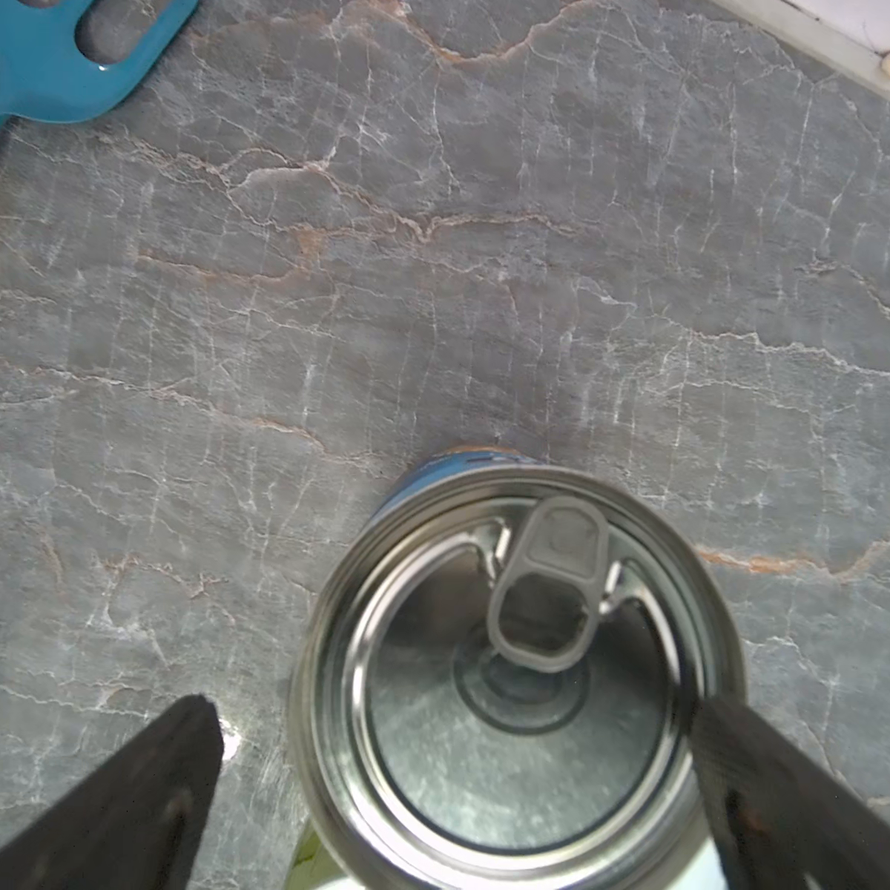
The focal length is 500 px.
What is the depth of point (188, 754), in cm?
9.0
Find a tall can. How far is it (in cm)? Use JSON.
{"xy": [523, 641], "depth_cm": 9.6}
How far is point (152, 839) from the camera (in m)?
0.081
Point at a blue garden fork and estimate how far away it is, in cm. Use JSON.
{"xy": [24, 69], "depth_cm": 18.7}
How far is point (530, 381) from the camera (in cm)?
20.3
